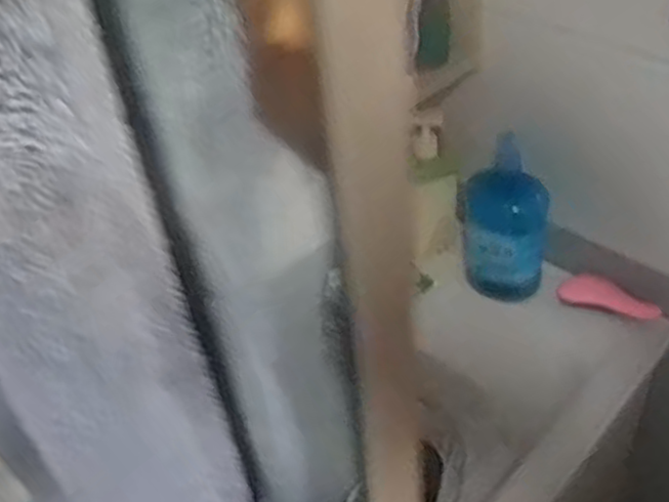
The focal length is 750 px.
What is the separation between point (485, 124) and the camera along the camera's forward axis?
1023mm

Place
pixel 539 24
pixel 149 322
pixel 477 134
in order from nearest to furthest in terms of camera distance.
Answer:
pixel 149 322 → pixel 539 24 → pixel 477 134

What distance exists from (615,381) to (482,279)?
23.4 cm

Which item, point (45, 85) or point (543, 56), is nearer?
point (45, 85)

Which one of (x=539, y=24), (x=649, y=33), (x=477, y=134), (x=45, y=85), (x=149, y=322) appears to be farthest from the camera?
(x=477, y=134)

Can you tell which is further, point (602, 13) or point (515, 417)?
point (515, 417)

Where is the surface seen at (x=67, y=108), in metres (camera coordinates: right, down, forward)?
(-0.049, -0.026, 0.145)

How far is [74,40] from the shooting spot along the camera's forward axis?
5.48 inches

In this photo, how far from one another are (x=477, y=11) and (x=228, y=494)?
85.1 cm

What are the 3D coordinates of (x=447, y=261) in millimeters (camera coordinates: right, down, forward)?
(169, 16, 1107)

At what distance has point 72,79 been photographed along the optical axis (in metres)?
0.143

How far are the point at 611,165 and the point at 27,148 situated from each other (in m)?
0.914

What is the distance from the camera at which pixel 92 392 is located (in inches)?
7.72

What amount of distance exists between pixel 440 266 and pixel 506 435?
26.3 centimetres

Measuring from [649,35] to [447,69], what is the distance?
27.7cm

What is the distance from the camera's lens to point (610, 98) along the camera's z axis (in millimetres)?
906

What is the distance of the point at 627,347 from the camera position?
39.40 inches

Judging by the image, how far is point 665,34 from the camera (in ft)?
2.660

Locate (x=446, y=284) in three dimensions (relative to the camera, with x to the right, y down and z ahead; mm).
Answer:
(163, 48, 1075)

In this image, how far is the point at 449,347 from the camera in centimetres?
106.6

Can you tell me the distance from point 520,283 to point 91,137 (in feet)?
2.945

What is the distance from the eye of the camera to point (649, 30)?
2.698ft
